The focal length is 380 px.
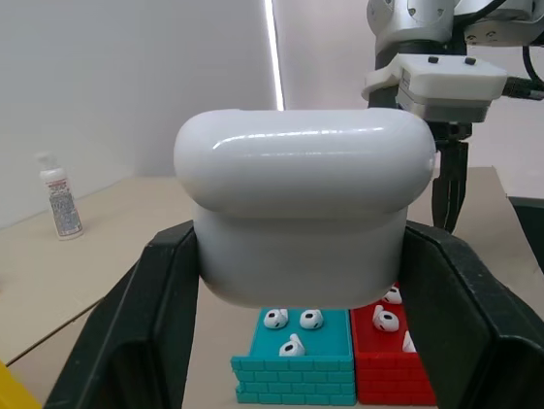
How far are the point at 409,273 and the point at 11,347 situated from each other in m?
0.34

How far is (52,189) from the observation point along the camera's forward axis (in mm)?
534

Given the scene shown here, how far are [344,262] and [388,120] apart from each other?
32 mm

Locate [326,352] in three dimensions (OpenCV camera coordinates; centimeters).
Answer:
(3.6, 10.0, 25.7)

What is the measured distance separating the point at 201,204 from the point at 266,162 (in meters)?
0.02

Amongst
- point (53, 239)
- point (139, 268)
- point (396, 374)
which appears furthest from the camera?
point (53, 239)

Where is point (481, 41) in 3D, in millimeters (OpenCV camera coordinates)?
(156, -122, 292)

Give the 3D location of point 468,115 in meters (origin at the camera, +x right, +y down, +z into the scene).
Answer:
(0.106, -0.048, 0.211)

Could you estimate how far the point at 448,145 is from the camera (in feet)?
0.87

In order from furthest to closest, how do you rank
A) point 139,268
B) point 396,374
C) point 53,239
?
1. point 53,239
2. point 396,374
3. point 139,268

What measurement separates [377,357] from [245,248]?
0.15 m

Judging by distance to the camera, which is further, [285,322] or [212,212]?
[285,322]

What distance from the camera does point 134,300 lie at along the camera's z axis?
0.06 metres

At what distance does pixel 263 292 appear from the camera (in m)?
0.09

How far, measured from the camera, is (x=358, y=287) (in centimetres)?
8.9

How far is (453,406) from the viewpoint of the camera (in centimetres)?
6.8

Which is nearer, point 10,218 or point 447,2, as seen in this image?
point 447,2

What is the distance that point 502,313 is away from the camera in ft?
0.20

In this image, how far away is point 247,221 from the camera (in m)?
0.08

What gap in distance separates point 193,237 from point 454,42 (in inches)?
10.37

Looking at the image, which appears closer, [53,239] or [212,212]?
[212,212]

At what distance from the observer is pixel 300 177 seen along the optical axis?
7.4 centimetres
